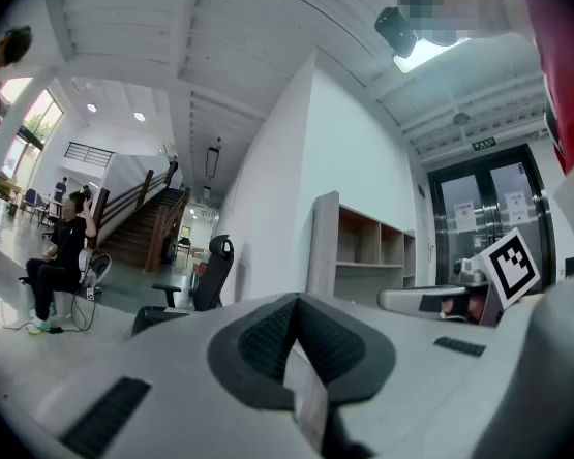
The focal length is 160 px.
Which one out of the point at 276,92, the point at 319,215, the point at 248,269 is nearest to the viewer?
the point at 319,215

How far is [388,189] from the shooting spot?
101.5cm

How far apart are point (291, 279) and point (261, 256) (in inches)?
13.05

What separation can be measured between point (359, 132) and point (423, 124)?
137.7cm

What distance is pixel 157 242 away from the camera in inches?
91.45

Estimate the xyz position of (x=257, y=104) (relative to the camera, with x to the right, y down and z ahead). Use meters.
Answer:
(-0.386, -1.516, 1.561)

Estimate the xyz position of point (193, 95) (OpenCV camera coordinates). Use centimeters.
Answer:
(-125.8, -173.3, 147.1)

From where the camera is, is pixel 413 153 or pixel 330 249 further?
pixel 413 153

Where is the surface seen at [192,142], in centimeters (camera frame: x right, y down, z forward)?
(-179.1, -161.1, 243.7)

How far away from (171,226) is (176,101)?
9.939 ft

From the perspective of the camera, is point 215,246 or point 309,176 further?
point 215,246

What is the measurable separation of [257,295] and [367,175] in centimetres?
98.2

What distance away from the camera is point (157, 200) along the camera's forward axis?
413.9 centimetres

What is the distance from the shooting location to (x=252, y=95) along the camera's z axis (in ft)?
4.719

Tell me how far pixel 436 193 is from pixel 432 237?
776mm

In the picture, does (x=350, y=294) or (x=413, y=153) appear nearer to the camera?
(x=350, y=294)

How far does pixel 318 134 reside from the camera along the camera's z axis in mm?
702

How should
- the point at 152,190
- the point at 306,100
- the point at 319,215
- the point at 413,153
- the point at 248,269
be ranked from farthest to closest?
the point at 152,190, the point at 413,153, the point at 248,269, the point at 306,100, the point at 319,215

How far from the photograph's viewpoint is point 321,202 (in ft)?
2.017

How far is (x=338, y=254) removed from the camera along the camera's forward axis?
694 mm

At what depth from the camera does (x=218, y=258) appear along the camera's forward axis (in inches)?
43.26

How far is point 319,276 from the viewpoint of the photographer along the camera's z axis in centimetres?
54.2

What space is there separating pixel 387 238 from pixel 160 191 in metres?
6.103
